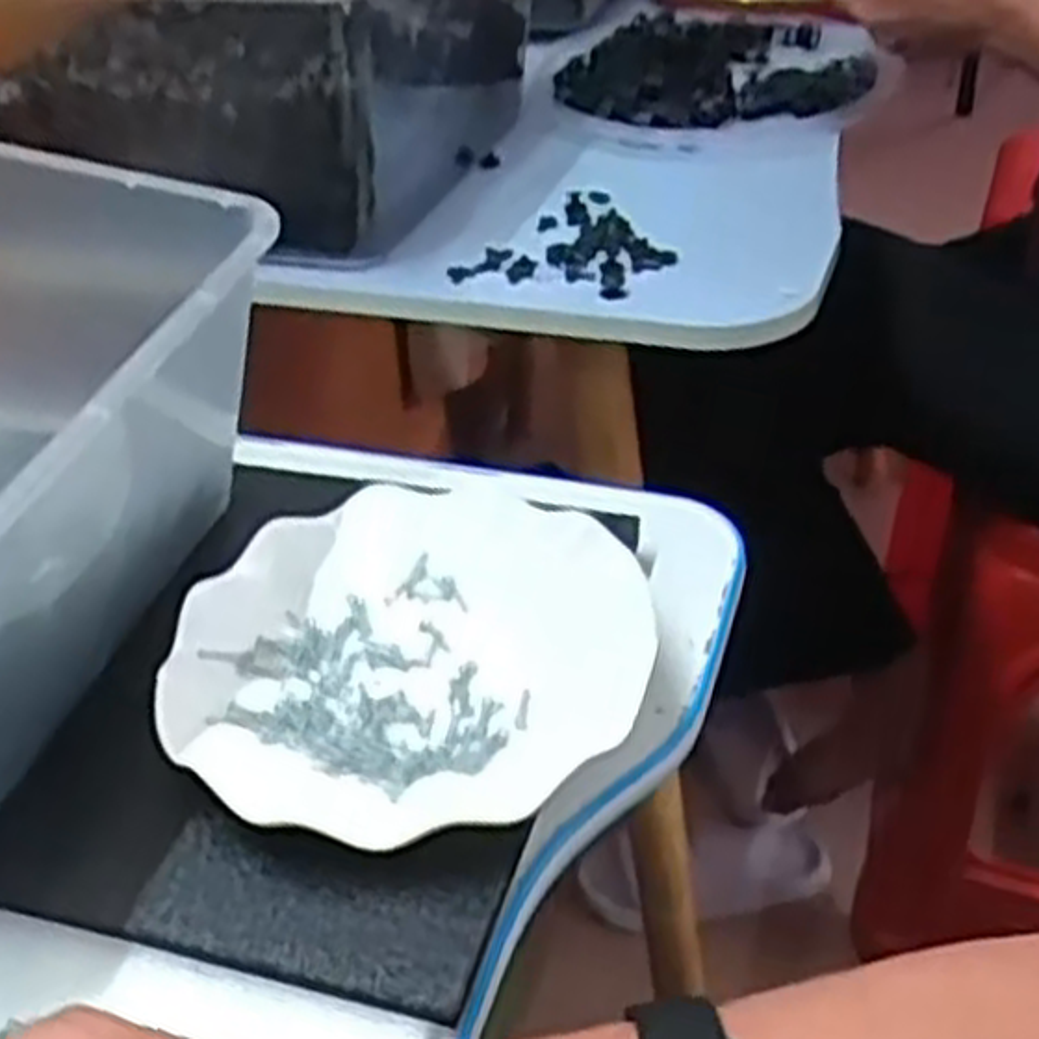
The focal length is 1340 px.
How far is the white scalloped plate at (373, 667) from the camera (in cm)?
53.2
